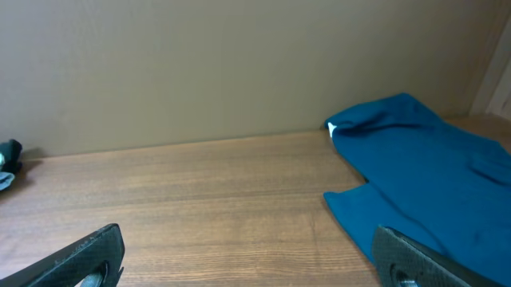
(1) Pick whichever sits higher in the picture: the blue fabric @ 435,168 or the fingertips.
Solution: The blue fabric @ 435,168.
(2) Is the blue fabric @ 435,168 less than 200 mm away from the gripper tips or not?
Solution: No.
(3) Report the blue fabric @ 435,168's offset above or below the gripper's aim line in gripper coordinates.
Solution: Down: 132 mm.
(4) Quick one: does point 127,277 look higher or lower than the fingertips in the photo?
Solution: Lower.
